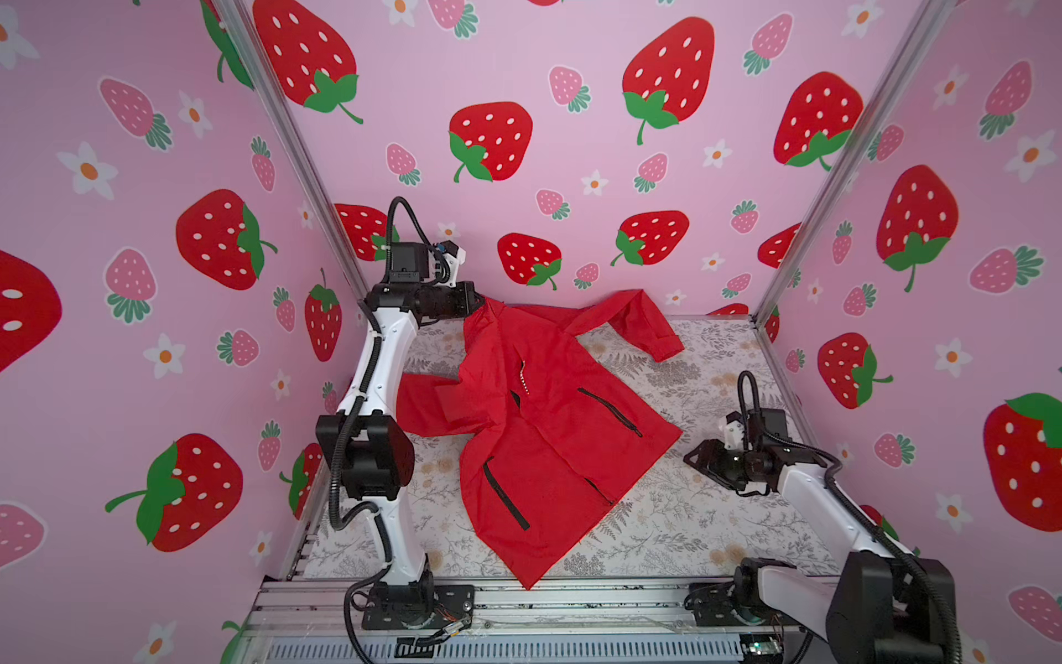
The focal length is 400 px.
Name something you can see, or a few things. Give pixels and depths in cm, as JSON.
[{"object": "aluminium front rail frame", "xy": [630, 621], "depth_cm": 74.0}]
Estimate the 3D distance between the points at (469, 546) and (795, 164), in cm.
109.4
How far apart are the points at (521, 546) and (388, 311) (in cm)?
53.2
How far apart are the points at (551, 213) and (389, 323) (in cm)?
58.1
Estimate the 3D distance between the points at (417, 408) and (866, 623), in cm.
87.0
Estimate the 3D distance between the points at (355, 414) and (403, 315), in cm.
17.1
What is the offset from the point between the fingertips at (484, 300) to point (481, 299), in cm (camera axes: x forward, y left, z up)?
-1.5, 0.4, 0.0
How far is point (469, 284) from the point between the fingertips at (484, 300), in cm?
10.3
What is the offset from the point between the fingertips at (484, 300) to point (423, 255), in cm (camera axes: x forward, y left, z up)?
-16.6, 8.0, 5.4
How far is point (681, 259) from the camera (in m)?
1.115
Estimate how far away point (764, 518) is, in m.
0.857
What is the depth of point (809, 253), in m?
1.055
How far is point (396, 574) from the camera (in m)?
0.625
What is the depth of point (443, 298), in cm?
74.4
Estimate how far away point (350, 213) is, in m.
0.998
